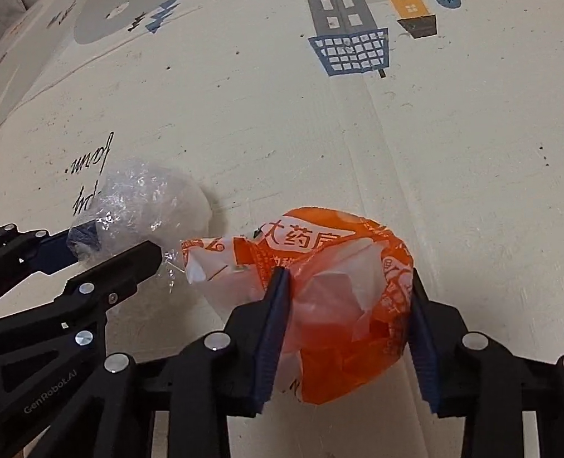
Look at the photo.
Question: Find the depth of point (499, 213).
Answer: ~6.0 in

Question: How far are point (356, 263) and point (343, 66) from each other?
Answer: ~5.9 in

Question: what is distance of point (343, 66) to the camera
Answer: ~8.1 in

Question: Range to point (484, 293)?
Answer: ~5.7 in

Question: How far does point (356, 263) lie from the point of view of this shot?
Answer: ~4.5 in

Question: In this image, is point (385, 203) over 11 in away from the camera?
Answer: no

